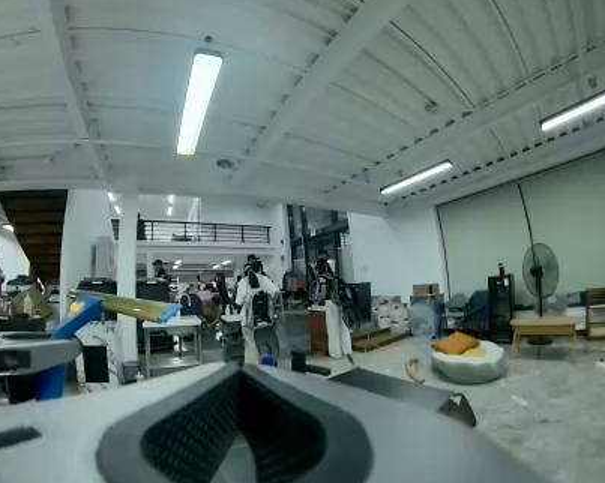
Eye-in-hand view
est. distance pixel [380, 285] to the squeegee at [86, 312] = 575 cm.
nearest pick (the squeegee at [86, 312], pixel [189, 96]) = The squeegee at [86, 312].
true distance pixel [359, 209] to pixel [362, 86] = 317 cm.
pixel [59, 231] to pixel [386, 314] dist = 610 cm.
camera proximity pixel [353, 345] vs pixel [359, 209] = Pixel [353, 345].
